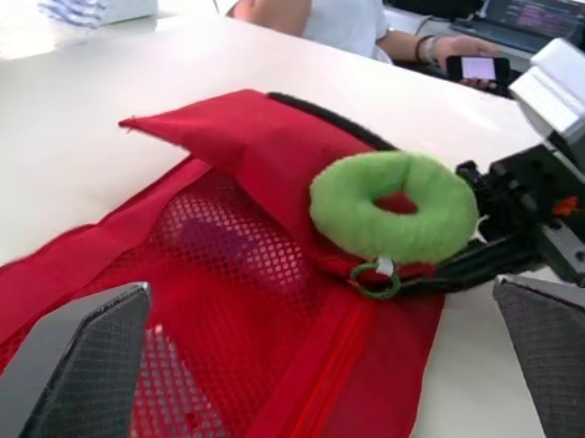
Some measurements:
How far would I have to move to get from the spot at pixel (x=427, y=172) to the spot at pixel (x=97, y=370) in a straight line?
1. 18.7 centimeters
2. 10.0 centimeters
1. 18.7 centimeters
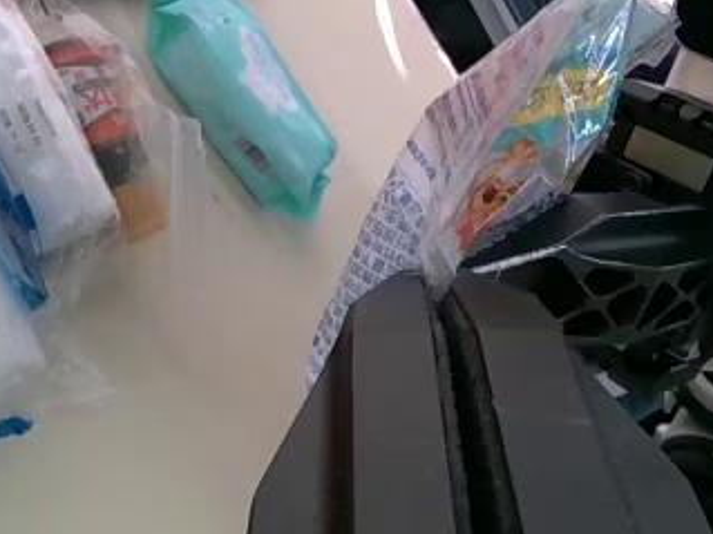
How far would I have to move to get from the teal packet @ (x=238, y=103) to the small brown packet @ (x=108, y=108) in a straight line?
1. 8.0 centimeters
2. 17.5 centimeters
1. 8.0 centimeters
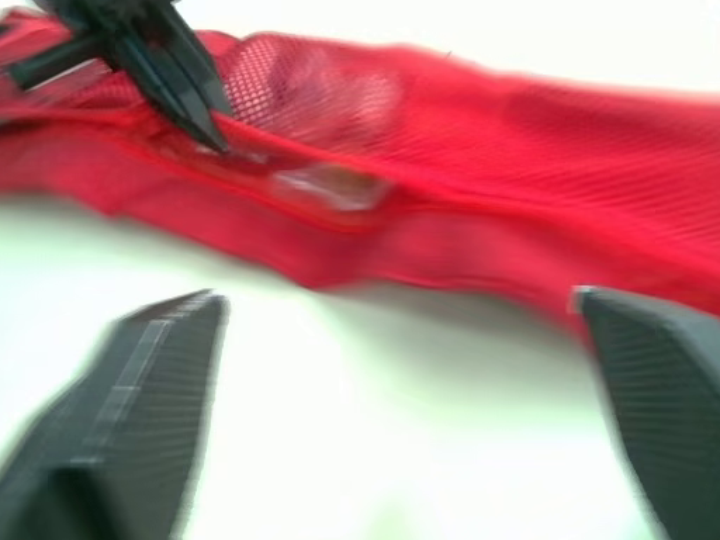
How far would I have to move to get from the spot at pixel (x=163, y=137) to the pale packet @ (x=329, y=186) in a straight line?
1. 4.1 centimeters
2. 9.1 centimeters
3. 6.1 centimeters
2. 9.1 centimeters
